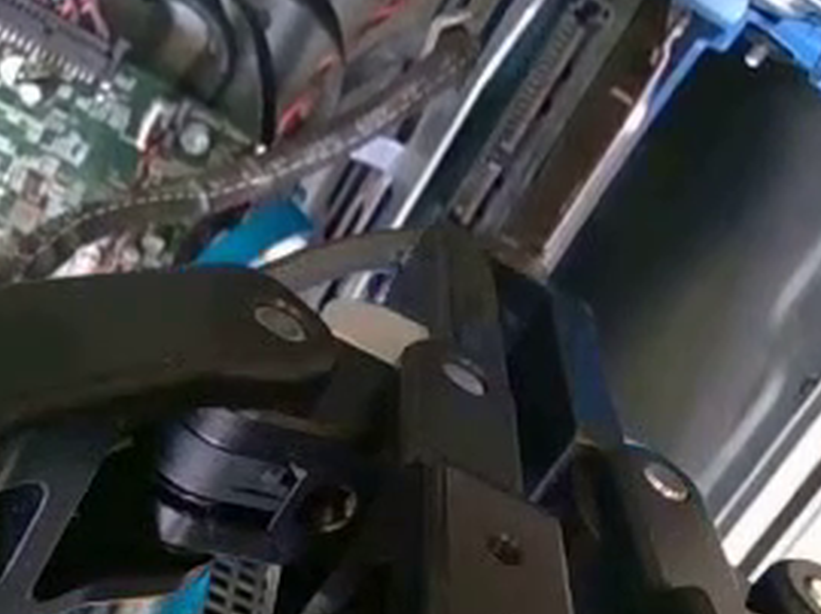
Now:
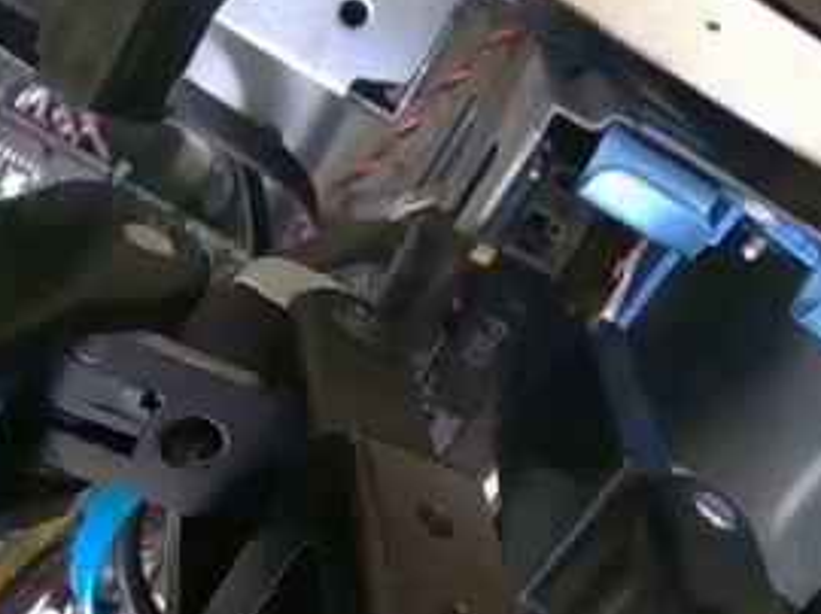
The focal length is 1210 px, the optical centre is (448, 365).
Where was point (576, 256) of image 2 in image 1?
[623, 38]
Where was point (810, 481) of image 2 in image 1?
[806, 273]
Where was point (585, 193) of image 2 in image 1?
out of view
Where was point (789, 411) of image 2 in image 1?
[778, 223]
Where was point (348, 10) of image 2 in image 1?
out of view
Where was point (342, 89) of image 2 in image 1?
out of view
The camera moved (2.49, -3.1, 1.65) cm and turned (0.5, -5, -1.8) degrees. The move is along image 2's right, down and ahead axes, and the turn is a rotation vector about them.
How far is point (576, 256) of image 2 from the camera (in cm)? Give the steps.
Same point in image 1: (623, 38)
Lens distortion: small
Without the rotation = (623, 38) rotated by (-0.5, 5, 1.8) degrees = (742, 51)
Disparity in y = 51 − 256 = -205 px
Pixels from centre = 51 − 365 = -314 px
Depth = (focal length × move down − pixels from centre × move ahead) / disparity = (1210 × (-3.1) − (-314) × 1.65) / (-205) = (-3751 − (-518.1)) / (-205) = -3232.9 / (-205) = 15.8 cm
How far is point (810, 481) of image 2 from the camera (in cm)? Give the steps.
Same point in image 1: (806, 273)
Lens distortion: small
Without the rotation = (806, 273) rotated by (-0.5, 5, 1.8) degrees = (927, 294)
Disparity in y = 294 − 481 = -187 px
Pixels from centre = 294 − 365 = -71 px
Depth = (focal length × move down − pixels from centre × move ahead) / disparity = (1210 × (-3.1) − (-71) × 1.65) / (-187) = (-3751 − (-117.15)) / (-187) = -3633.85 / (-187) = 19.4 cm
